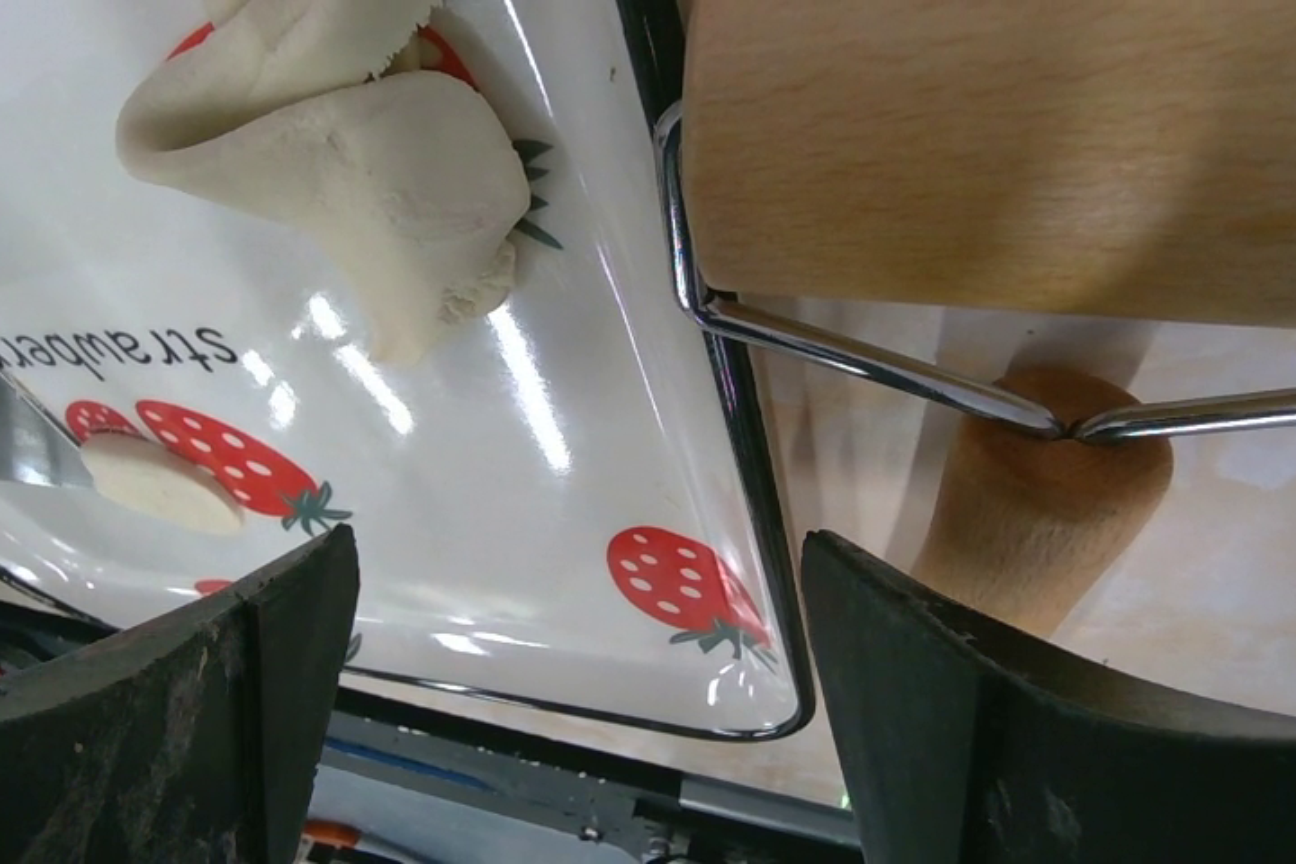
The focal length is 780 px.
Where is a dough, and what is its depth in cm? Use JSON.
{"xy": [146, 477], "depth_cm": 24.0}
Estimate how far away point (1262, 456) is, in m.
0.127
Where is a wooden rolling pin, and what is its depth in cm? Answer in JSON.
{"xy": [1089, 153], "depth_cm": 6.0}
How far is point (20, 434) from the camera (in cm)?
25.4
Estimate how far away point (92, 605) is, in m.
0.388
